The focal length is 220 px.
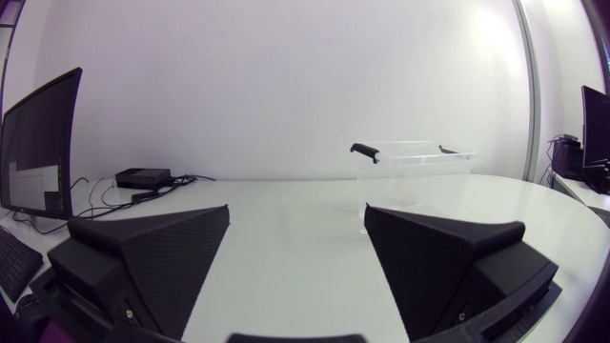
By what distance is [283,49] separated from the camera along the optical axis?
70.1 cm

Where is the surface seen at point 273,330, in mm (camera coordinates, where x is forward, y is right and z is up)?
(202, -28, -217)

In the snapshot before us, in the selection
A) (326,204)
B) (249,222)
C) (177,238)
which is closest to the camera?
(177,238)

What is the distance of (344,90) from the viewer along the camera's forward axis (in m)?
0.736

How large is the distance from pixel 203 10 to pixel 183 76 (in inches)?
11.25

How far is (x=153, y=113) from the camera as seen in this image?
29.61 inches

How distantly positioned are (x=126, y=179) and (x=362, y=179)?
2.787 feet

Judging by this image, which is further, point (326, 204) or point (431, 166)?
point (326, 204)

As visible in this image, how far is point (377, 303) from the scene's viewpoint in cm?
23.5

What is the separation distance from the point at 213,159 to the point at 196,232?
776 mm

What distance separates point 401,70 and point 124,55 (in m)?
1.209

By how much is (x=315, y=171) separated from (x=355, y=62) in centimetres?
43.0

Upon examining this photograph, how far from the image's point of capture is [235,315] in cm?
22.1

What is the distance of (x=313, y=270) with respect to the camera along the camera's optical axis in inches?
12.74

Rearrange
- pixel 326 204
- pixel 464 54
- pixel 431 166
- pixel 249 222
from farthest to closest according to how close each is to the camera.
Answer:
1. pixel 464 54
2. pixel 326 204
3. pixel 249 222
4. pixel 431 166

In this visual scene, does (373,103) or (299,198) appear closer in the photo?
(299,198)

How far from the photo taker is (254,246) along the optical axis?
0.394 metres

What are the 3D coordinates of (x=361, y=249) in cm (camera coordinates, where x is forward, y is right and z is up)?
(37.1, 12.5, -17.9)

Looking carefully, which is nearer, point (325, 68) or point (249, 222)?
point (249, 222)

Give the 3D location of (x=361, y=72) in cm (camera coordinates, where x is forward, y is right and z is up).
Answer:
(72.0, 23.8, 30.0)

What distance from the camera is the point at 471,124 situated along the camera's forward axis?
2.472 ft

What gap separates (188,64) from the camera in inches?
27.94

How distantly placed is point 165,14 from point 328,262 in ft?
3.430
